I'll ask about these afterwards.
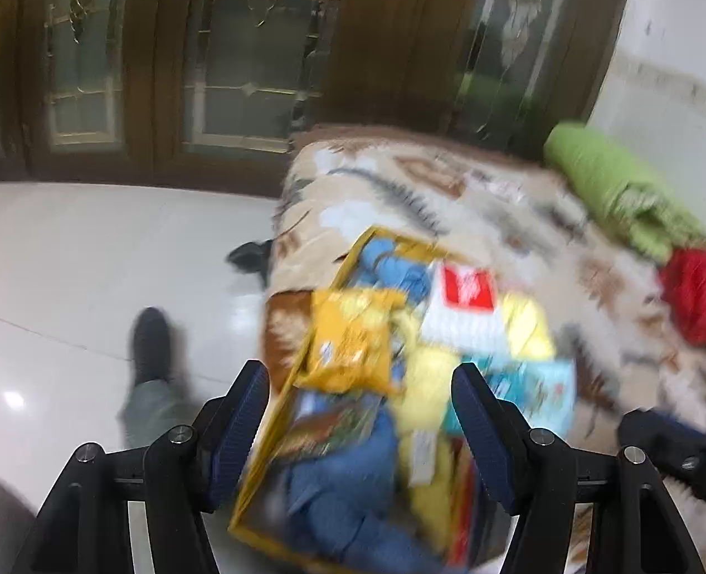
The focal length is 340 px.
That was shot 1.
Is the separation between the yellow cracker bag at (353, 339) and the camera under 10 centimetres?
No.
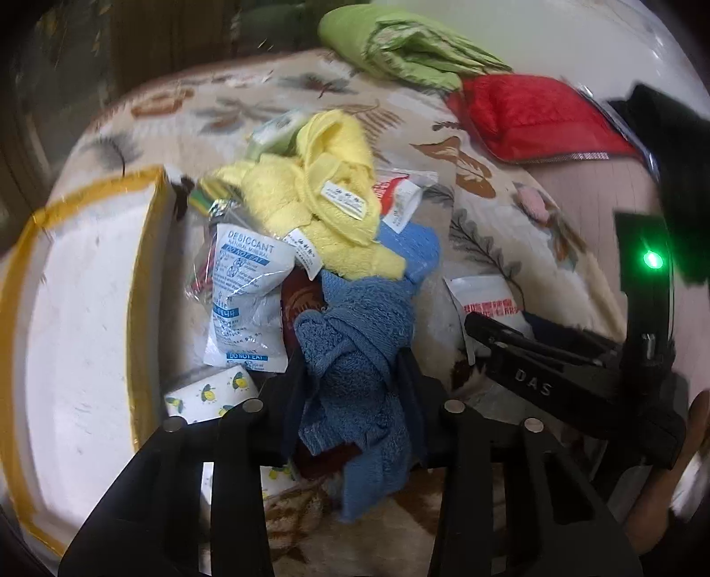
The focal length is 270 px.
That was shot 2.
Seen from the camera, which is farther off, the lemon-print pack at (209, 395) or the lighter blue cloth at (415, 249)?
lighter blue cloth
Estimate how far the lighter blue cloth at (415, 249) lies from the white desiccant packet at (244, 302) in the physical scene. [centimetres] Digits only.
11.3
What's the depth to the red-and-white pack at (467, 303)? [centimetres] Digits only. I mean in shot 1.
24.1
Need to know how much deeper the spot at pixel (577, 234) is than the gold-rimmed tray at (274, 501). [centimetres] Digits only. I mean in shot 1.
41.8
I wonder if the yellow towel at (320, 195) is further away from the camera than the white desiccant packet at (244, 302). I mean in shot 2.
Yes.
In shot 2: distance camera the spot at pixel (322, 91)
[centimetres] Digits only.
39.1
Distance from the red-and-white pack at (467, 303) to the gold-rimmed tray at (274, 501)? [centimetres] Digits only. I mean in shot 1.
18.6
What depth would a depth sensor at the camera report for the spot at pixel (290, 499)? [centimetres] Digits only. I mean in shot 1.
16.4
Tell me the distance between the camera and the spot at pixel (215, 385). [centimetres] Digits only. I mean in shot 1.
67.5
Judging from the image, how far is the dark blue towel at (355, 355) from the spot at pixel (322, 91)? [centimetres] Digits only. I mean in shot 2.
47.3
